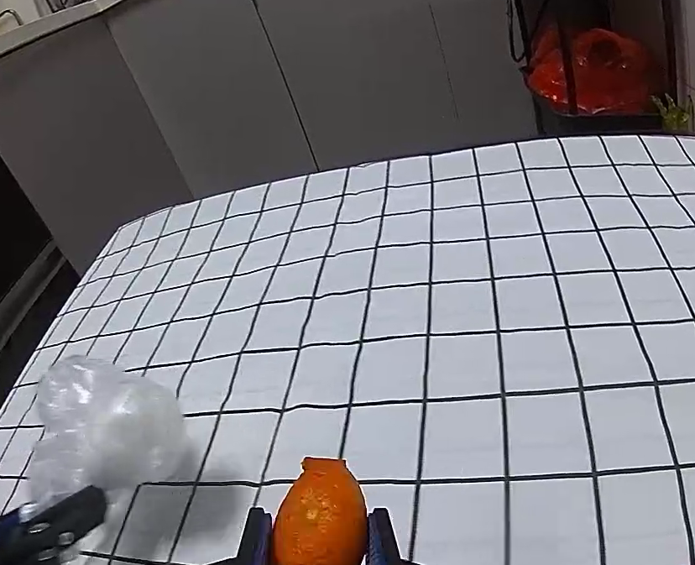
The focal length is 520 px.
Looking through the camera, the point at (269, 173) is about 128.8 cm away.
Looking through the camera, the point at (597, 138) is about 41.9 cm away.
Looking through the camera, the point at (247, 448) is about 25.3 cm away.
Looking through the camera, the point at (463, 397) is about 24.4 cm away.
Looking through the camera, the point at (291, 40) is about 106.8 cm away.
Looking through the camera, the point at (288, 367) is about 29.5 cm away.
